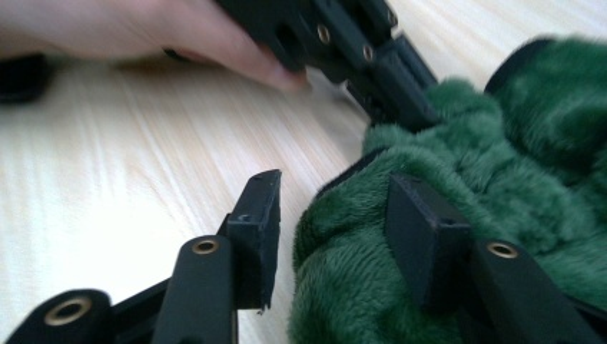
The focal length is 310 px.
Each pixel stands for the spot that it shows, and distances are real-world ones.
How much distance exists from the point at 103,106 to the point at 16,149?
0.157ft

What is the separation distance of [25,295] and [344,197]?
0.448 feet

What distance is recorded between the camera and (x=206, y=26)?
12.6cm

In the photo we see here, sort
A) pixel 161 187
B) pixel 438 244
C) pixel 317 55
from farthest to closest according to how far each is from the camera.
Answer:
pixel 161 187, pixel 317 55, pixel 438 244

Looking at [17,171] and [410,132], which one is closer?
[410,132]

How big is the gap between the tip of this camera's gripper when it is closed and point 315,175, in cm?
3.8

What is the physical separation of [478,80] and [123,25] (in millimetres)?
184

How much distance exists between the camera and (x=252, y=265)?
7.1 centimetres

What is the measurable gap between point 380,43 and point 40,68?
20.0cm

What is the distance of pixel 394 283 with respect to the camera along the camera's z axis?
0.078 m

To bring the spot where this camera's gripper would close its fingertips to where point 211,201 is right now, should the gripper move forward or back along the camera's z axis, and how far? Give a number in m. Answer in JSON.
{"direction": "forward", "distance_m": 0.033}

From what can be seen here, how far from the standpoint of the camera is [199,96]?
18.1cm

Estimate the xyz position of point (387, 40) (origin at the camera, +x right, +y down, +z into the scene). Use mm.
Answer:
(38, -59, 139)

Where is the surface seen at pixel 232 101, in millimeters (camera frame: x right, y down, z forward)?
(-40, -40, 177)

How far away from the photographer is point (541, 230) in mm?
80

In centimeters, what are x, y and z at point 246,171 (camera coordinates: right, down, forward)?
(-2.7, 0.0, 15.3)

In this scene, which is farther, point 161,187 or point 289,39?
point 161,187

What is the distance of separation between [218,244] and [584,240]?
8.7 centimetres

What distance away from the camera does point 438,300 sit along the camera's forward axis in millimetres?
70

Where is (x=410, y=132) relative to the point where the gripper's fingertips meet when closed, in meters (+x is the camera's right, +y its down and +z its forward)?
(0.038, -0.024, 0.024)

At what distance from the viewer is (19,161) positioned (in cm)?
16.1

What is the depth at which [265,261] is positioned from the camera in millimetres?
73

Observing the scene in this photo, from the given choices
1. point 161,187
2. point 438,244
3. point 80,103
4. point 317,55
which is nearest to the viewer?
point 438,244

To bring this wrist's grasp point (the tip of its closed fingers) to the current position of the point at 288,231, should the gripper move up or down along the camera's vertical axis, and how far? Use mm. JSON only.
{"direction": "down", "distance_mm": 19}

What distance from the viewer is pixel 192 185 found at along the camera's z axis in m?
0.150

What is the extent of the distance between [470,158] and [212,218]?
106mm
